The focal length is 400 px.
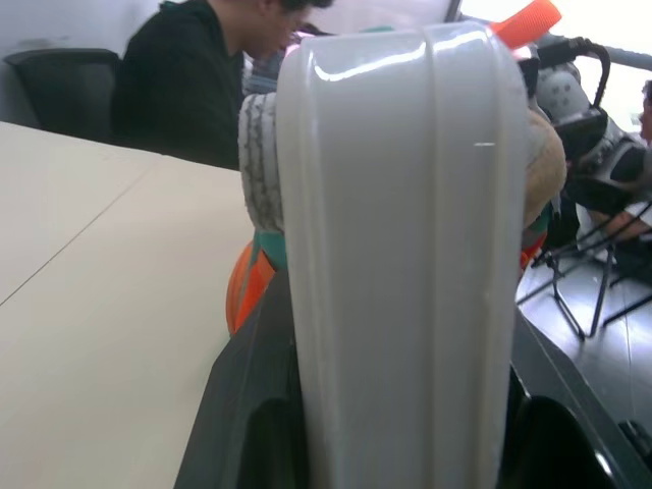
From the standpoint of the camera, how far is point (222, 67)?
82.1cm

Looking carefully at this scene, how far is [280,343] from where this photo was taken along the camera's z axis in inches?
2.54

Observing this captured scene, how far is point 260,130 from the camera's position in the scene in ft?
0.212

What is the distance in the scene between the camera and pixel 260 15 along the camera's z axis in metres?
0.825

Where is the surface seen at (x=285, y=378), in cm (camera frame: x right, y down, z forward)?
(-0.6, 2.0, 6.0)

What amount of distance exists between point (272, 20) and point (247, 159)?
35.26 inches

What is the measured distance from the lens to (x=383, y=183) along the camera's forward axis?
58 mm

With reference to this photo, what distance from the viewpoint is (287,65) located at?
0.200 feet

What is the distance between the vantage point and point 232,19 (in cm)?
82.7

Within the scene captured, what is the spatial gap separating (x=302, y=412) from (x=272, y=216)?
0.031 meters

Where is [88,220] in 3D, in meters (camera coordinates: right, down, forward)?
(-0.253, -0.027, 0.425)

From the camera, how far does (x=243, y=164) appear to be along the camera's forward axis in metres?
0.066

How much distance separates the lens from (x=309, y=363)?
0.197 feet

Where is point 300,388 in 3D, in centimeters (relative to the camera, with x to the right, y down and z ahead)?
(-0.4, 2.2, 6.2)

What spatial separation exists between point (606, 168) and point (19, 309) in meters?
0.509
